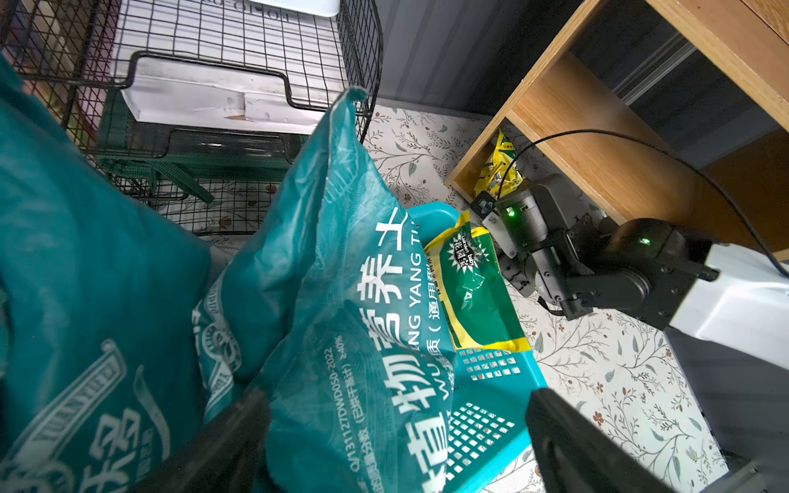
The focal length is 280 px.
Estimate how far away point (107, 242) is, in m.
0.089
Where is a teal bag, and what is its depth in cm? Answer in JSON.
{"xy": [319, 321], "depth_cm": 15.3}
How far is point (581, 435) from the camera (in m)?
0.069
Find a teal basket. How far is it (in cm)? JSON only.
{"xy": [497, 377], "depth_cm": 34.1}
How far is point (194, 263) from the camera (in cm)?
12.9
